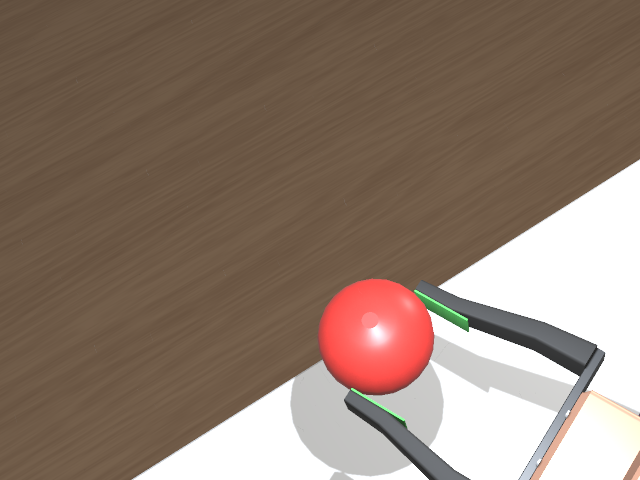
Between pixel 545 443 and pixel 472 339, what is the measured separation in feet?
1.122

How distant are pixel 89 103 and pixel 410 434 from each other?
1.554 m

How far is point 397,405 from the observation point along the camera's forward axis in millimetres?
1084

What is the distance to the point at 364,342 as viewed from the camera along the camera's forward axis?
78.5 centimetres

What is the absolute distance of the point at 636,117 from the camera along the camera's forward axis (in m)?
2.228

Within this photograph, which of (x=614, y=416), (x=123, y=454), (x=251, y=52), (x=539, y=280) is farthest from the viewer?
(x=251, y=52)

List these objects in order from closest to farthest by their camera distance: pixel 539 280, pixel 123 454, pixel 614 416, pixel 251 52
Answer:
pixel 614 416, pixel 539 280, pixel 123 454, pixel 251 52

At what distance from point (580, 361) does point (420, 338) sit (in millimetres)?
96

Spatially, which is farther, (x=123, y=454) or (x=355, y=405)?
(x=123, y=454)

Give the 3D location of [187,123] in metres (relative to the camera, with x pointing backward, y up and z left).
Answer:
(-2.213, 0.196, 0.223)

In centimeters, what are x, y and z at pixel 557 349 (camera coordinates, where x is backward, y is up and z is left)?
(-79.1, -6.6, -14.3)

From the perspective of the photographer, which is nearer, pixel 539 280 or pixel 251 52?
pixel 539 280

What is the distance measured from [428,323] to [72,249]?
135.8cm

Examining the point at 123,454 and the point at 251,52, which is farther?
the point at 251,52

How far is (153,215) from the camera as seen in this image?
6.944 feet

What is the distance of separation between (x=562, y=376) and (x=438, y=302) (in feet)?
1.053

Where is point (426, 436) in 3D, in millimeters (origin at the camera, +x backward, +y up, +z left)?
(-1070, -160, -87)

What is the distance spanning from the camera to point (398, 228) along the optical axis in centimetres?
210.7

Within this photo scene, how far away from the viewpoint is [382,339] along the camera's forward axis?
0.784 metres

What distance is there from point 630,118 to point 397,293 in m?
1.523

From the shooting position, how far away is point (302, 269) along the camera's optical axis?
2.066 metres

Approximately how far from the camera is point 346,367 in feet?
2.601

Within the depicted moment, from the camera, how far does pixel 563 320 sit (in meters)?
1.127
